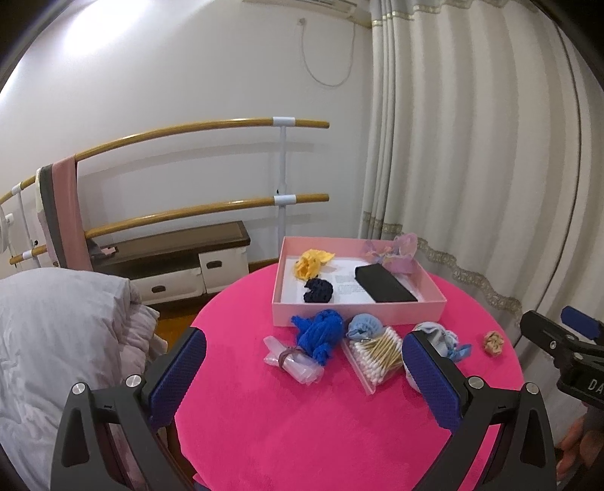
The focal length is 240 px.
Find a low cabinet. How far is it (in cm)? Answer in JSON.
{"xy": [170, 261], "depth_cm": 130.9}
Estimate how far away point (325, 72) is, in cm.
130.8
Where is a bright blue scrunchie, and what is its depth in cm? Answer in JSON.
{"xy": [321, 334], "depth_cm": 34.2}
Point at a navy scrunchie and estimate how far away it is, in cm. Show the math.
Position in the image: (319, 292)
Endpoints: (307, 290), (333, 290)
Size in pixels = 333 − 307 = 26 px
Real size ≈ 5.1 cm
Depth = focal length × real size / size in pixels = 240 × 5.1 / 26 = 47.1 cm
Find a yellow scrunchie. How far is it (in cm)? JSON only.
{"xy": [312, 263], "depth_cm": 52.6}
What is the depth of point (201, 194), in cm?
147.0
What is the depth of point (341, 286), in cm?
49.6
